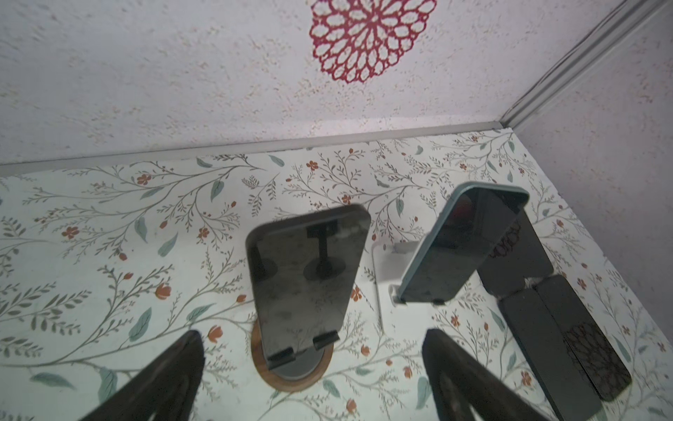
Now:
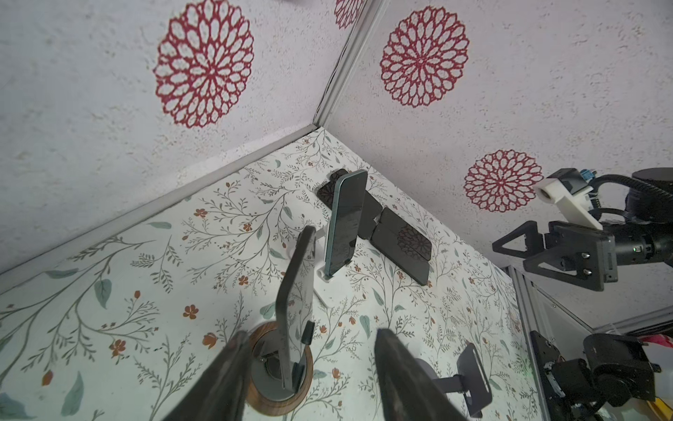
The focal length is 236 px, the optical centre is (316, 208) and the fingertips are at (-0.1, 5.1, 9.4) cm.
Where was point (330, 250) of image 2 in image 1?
[414, 270]
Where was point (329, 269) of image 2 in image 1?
[403, 291]
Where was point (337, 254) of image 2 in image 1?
[425, 282]
